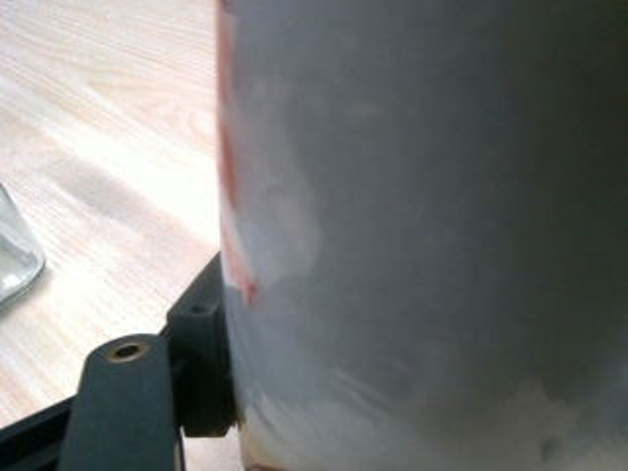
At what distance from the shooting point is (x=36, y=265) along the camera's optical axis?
0.587ft

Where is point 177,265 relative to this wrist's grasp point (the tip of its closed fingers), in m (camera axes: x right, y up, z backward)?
(-0.073, -0.006, -0.065)

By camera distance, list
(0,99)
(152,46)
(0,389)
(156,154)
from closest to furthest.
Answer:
(0,389)
(156,154)
(0,99)
(152,46)

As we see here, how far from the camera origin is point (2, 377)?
144 millimetres

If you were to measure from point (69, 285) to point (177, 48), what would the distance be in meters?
0.249

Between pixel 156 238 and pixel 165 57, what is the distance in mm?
208

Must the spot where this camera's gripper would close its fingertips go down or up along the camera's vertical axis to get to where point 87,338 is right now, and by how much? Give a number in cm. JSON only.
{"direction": "down", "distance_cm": 2.9}

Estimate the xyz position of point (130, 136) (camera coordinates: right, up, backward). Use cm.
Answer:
(-10.4, 5.7, -25.3)

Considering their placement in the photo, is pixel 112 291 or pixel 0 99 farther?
pixel 0 99

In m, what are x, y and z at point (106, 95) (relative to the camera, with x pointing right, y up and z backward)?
(-0.136, 0.093, -0.293)

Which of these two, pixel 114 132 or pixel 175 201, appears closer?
pixel 175 201

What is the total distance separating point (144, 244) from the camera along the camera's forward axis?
0.611 ft

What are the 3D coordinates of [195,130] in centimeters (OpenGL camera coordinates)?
(-6.8, 6.1, -25.6)

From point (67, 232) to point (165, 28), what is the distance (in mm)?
266

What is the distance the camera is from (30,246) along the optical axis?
18.6 cm

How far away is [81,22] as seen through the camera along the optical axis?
400 mm

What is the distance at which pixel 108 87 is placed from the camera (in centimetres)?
30.2

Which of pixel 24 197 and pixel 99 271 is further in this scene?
pixel 24 197

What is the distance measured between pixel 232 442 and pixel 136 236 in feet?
0.355

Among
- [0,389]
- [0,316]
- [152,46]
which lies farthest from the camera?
[152,46]

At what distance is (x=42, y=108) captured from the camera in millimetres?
282

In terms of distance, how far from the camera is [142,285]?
0.170 metres

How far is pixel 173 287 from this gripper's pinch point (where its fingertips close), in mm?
93

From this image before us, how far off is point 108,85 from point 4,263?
0.562ft

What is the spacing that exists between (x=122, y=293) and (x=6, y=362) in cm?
3.9

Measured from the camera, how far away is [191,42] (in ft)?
1.190
